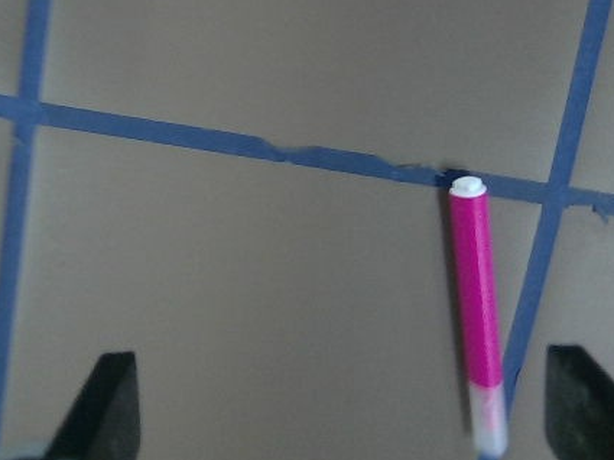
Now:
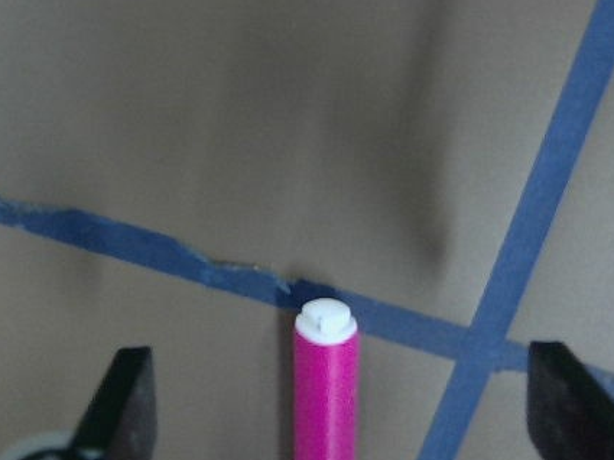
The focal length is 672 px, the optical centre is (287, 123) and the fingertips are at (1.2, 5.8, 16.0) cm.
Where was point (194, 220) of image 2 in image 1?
[384, 143]
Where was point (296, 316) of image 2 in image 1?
[449, 190]
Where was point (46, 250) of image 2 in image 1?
[303, 173]
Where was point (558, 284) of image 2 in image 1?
[594, 150]
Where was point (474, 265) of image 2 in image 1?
[545, 145]
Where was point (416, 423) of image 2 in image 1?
[524, 246]
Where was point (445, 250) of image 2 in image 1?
[527, 140]
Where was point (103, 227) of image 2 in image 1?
[334, 155]
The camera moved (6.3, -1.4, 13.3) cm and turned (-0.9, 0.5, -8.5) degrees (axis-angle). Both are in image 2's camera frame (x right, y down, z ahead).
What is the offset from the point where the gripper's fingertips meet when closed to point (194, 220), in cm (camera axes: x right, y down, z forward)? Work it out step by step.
Same point in image 1: (384, 143)
Lens distortion: small
Corrected for the turn = (384, 143) rotated by (0.9, -0.5, 8.5) degrees = (375, 146)
Shift in x = 375 − 194 = 181 px
Pixels from centre = 375 − 287 = 88 px
Depth = (focal length × move right − pixels from centre × move ahead) / shift = (672 × 6.3 − 88 × 13.3) / 181 = (4233.6 − 1170.4) / 181 = 3063.2 / 181 = 16.9 cm
Right of the camera = (x − centre x) × depth / focal length = (194 − 287) × 16.9 / 672 = -2.3 cm
Down from the camera = (y − centre y) × depth / focal length = (220 − 123) × 16.9 / 672 = 2.4 cm
From the fingertips = (right, down, depth) − fingertips = (-2.3, 2.4, 16.9) − (1.2, 5.8, 16.0) = (-3.5, -3.4, 0.9) cm
Would the fingertips close on that exact spot? no
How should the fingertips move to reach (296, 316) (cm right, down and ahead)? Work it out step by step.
Same point in image 1: (449, 190)
Lens distortion: small
Corrected for the turn = (449, 190) rotated by (0.9, -0.5, 8.5) degrees = (432, 202)
Shift in x = 432 − 296 = 136 px
Pixels from centre = 432 − 287 = 145 px
Depth = (focal length × move right − pixels from centre × move ahead) / shift = (672 × 6.3 − 145 × 13.3) / 136 = (4233.6 − 1928.5) / 136 = 2305.1 / 136 = 16.9 cm
Right of the camera = (x − centre x) × depth / focal length = (296 − 287) × 16.9 / 672 = 0.2 cm
Down from the camera = (y − centre y) × depth / focal length = (316 − 123) × 16.9 / 672 = 4.9 cm
From the fingertips = (right, down, depth) − fingertips = (0.2, 4.9, 16.9) − (1.2, 5.8, 16.0) = (-1.0, -0.9, 0.9) cm
Would the fingertips close on that exact spot? maybe
